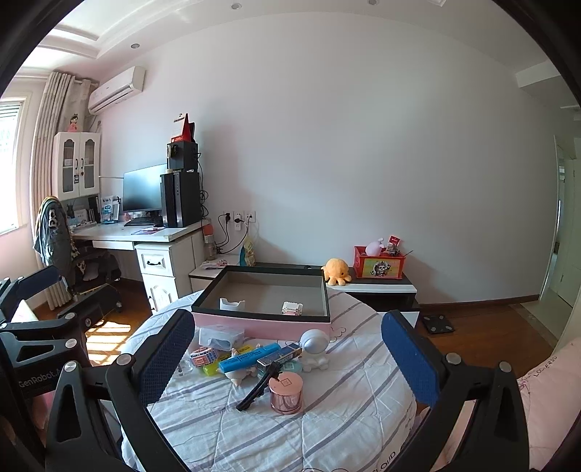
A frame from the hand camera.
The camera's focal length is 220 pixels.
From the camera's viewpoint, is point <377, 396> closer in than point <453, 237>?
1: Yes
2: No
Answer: 1
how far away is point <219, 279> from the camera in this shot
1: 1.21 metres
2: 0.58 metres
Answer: 2
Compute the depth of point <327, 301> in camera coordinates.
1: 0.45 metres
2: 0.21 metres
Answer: 1
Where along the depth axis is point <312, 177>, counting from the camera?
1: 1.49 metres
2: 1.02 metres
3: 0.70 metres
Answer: 1
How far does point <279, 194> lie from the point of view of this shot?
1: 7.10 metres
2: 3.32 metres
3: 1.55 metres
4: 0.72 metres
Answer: 3
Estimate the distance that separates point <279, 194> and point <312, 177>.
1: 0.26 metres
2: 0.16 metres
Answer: 1
